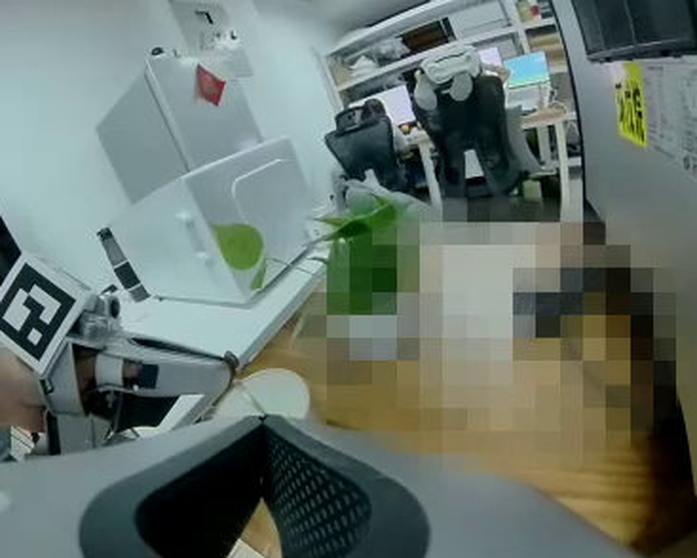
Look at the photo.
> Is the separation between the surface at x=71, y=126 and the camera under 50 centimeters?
no
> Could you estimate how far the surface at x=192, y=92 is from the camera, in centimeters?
About 89.3 centimeters from the camera.
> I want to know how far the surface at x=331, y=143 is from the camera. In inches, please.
The camera is 81.0 inches from the surface at x=331, y=143.
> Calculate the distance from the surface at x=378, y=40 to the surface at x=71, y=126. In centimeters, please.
It's about 312.1 centimeters.
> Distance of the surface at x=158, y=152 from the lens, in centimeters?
It's 90.7 centimeters away.
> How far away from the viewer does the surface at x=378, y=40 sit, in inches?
It's roughly 106.6 inches from the lens.
